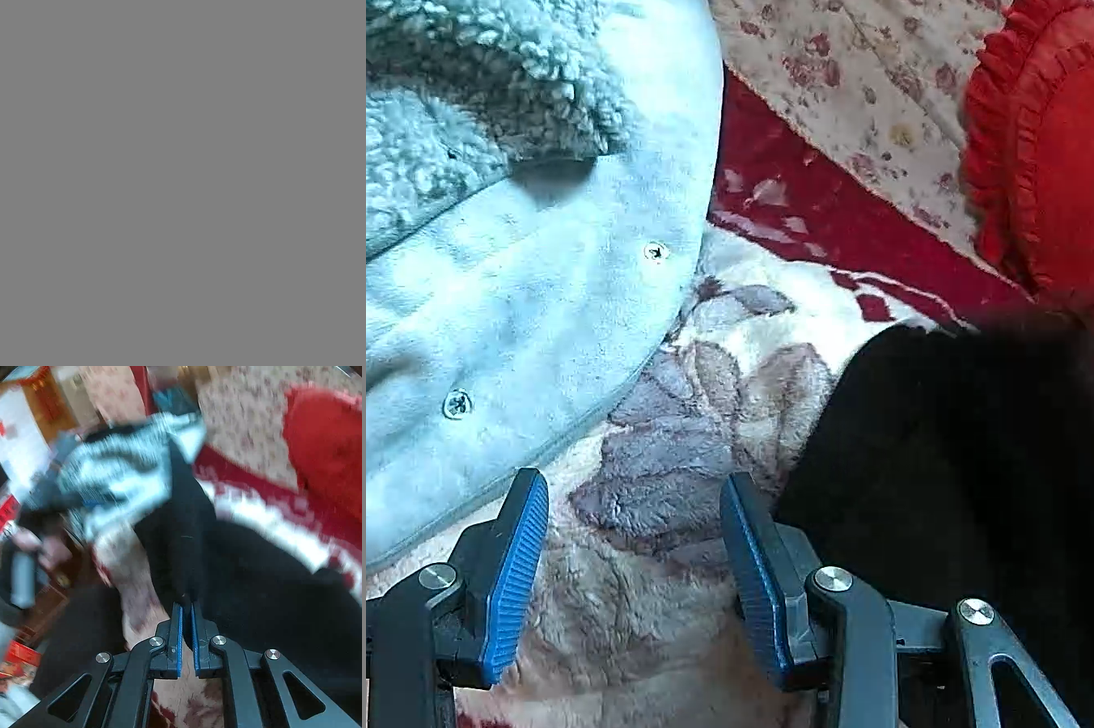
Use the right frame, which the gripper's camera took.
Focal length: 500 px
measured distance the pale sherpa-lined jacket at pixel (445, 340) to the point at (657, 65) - 0.21 m
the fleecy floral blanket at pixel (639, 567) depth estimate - 0.17 m
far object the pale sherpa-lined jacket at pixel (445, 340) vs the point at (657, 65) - the point at (657, 65)
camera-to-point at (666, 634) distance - 0.16 m
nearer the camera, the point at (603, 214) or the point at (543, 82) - the point at (543, 82)
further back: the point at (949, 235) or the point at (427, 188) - the point at (949, 235)
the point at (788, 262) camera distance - 0.30 m
